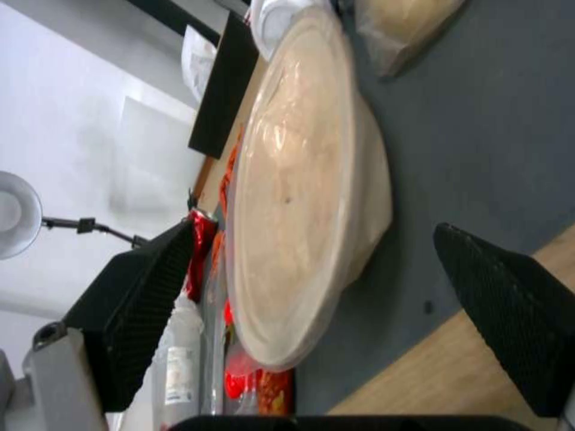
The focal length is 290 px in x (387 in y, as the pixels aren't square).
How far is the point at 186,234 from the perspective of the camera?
0.11 meters

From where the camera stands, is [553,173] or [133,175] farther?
[133,175]

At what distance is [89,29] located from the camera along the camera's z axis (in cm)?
68.8

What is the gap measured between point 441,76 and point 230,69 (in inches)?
20.16

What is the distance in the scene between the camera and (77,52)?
650 millimetres

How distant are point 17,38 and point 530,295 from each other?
0.90 metres

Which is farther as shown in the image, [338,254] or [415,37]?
[415,37]

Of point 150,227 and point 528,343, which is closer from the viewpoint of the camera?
point 528,343

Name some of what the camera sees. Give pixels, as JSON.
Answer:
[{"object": "bowl", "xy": [300, 197]}]

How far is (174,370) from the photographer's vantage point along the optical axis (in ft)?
1.36

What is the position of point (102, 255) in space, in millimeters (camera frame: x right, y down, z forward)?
(-660, 103, 1017)

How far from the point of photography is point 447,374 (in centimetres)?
13.4

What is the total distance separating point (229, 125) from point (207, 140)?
0.199 ft

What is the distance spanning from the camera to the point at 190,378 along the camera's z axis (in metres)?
0.42

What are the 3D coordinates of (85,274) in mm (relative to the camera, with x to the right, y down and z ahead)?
(-746, 158, 1058)

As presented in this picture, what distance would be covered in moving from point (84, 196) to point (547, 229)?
1046 millimetres

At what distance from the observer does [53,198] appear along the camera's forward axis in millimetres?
859

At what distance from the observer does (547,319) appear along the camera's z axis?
7.0 centimetres
